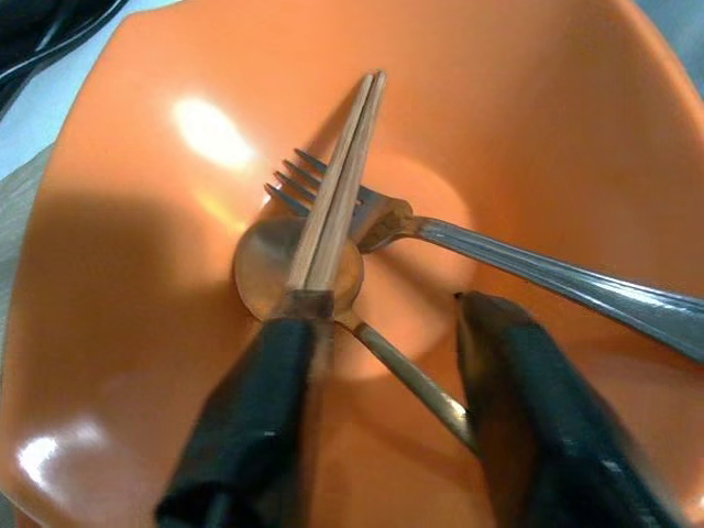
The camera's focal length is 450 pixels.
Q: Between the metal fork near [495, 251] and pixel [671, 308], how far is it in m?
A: ~0.040 meters
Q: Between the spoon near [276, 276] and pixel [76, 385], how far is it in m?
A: ~0.066 meters
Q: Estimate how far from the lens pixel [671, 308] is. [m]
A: ~0.095 meters
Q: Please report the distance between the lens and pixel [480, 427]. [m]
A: ~0.083 meters
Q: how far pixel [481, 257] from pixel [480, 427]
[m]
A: ~0.051 meters
